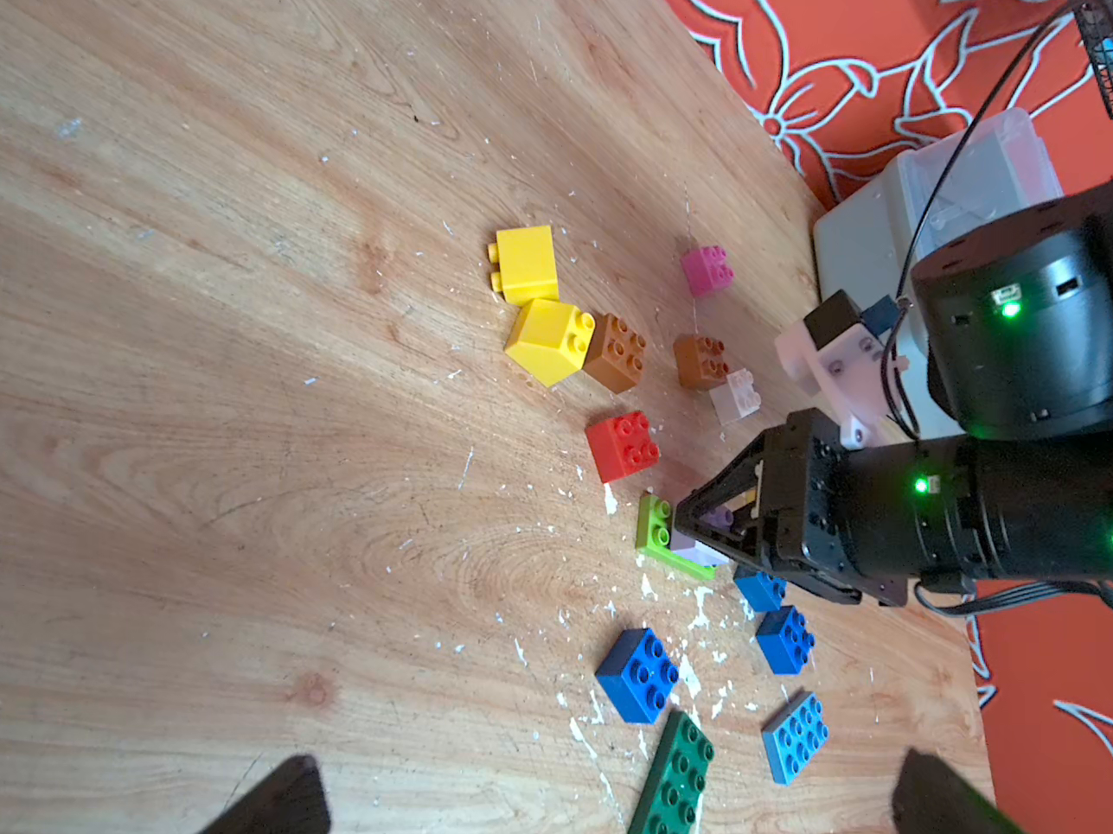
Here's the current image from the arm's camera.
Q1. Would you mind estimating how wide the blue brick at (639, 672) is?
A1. 40 mm

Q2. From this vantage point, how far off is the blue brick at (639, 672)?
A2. 302 mm

